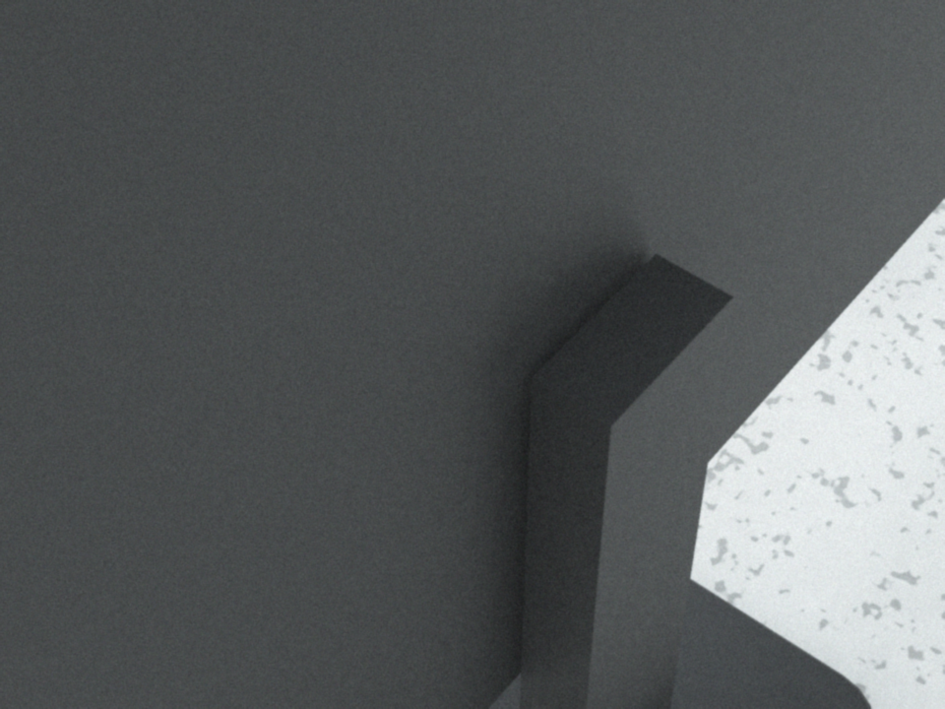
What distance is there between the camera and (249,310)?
37.4 cm

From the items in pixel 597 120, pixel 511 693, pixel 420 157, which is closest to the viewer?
pixel 420 157

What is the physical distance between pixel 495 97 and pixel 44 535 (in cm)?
13.2

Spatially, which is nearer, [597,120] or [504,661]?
[597,120]

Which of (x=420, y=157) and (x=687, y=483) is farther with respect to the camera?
(x=687, y=483)

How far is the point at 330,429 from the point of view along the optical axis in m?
0.43

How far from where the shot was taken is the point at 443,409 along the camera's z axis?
469 mm

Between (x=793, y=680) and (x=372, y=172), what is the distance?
1.393 feet

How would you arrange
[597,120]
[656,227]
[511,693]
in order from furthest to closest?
[511,693], [656,227], [597,120]

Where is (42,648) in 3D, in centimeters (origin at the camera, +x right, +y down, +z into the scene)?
(-8.2, 5.6, 37.3)

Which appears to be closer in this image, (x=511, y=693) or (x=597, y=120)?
(x=597, y=120)

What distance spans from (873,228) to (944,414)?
183mm

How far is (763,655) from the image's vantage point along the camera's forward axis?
2.491 ft

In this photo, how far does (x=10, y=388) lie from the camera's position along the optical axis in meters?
0.32

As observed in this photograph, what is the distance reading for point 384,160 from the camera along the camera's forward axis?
15.23 inches

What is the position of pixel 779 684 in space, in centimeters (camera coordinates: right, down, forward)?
(11.7, 12.6, 75.1)

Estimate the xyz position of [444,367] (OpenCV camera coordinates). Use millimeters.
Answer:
(-7, 3, 458)

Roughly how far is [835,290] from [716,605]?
0.15m

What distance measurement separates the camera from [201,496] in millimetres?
394

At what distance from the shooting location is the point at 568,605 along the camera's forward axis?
0.56 m

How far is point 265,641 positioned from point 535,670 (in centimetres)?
16.8

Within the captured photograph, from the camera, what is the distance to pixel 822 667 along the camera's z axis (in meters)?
0.76

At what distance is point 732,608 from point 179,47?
19.84 inches
